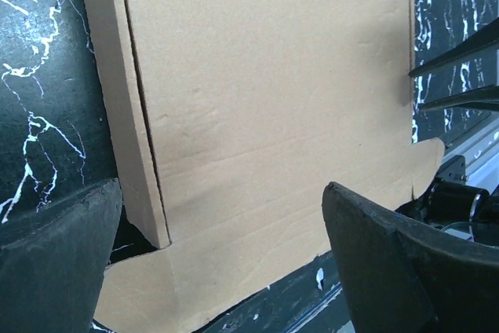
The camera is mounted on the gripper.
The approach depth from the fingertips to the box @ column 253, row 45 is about 0.096 meters.
